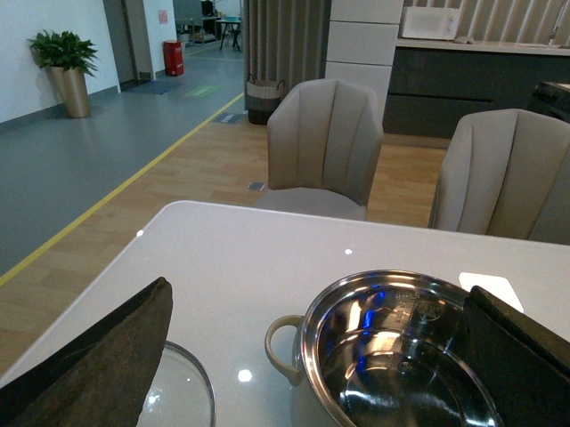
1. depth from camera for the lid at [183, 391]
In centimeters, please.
around 44 centimeters
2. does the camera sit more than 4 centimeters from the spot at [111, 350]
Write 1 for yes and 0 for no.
1
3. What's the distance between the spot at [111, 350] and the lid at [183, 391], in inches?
around 17 inches
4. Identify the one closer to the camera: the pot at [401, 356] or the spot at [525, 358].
the spot at [525, 358]
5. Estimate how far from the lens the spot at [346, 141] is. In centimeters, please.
around 140 centimeters
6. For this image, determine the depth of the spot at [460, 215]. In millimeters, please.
around 1127 millimeters
